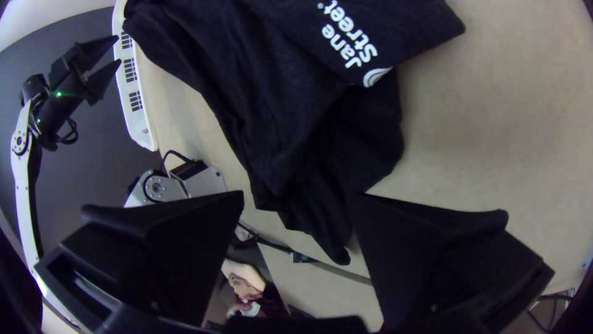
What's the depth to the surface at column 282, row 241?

286 mm

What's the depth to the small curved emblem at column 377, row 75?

98 mm

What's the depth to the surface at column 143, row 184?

237 mm

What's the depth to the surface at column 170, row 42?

188 mm

